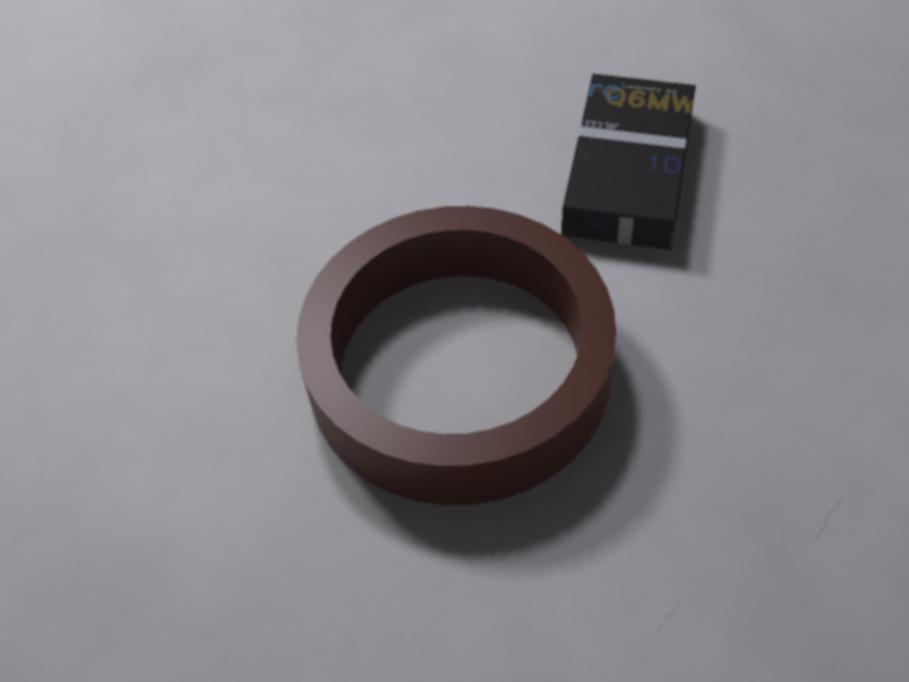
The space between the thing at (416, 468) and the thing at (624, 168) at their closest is 16 millimetres.
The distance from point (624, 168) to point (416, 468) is 136 millimetres.
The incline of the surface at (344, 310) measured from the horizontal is 90 deg.
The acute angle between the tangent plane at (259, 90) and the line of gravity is 90 deg.
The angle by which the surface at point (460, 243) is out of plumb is 0 deg.
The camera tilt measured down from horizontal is 55 deg.
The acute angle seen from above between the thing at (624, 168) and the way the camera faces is 17 deg.
